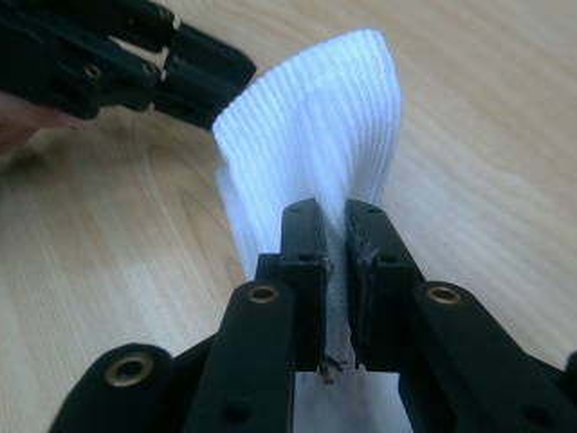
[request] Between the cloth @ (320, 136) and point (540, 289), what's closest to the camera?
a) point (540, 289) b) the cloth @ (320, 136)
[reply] b)
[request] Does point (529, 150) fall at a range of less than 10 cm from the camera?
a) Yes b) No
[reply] b)
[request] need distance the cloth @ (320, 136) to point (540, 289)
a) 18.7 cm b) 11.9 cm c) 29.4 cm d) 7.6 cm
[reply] b)
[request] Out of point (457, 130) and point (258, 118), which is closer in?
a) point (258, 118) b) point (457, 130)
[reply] a)
